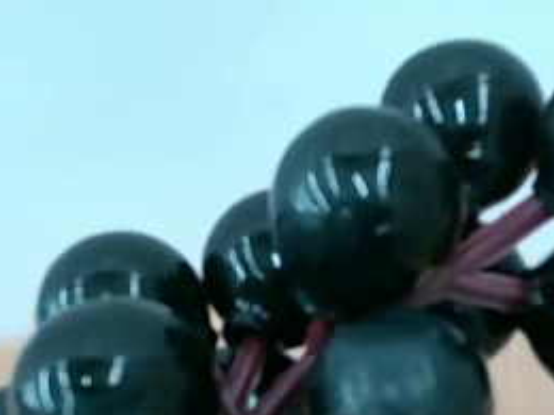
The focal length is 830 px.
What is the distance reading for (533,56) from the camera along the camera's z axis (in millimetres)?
326

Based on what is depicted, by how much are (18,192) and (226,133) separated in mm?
103

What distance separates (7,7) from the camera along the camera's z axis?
0.979ft

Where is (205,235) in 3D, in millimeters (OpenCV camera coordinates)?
(-35, 15, 413)

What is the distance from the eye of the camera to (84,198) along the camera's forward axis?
0.388 metres

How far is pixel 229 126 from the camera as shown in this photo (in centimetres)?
35.1

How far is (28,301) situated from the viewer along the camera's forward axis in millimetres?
411

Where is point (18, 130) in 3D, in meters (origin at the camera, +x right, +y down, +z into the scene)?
(-0.106, -0.030, 0.349)

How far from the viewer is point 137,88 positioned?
0.333 m

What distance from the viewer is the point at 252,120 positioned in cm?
34.9

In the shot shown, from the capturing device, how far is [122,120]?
0.347 m

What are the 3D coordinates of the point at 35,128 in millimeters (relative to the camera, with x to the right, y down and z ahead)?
(-99, -31, 348)

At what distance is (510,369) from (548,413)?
0.025 metres

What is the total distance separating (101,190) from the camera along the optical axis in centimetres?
38.2
